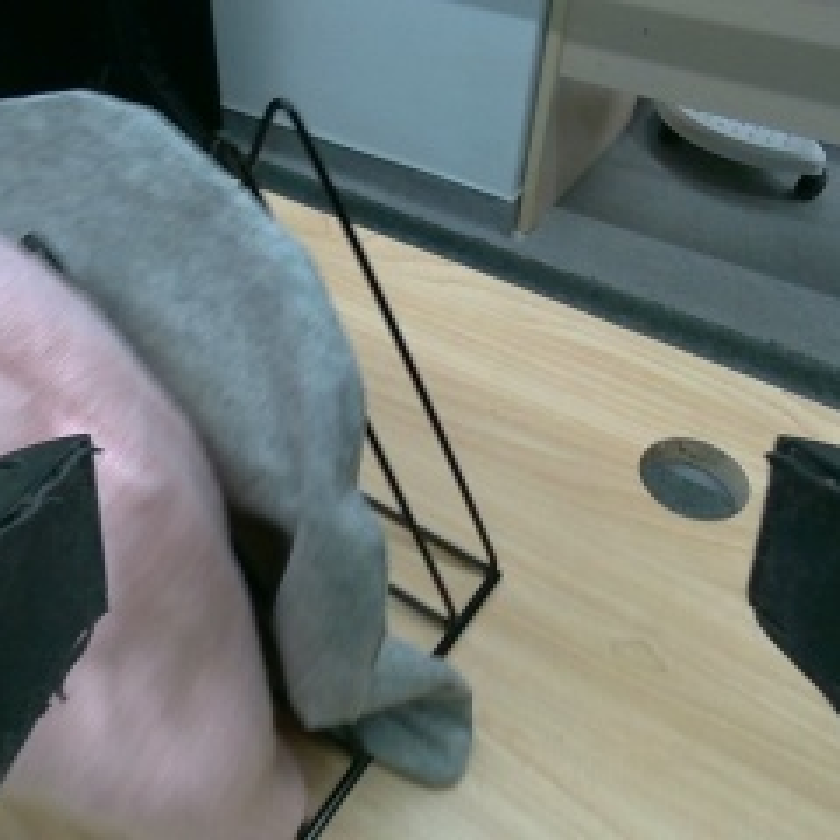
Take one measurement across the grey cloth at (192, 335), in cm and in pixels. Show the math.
Physical size ≈ 22.9 cm
Edges: (19, 99), (470, 714)
Apparent size = sqrt((470 - 19)^2 + (714 - 99)^2) = 763 px
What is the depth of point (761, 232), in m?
1.516
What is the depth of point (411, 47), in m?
1.413
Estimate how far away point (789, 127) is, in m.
1.159
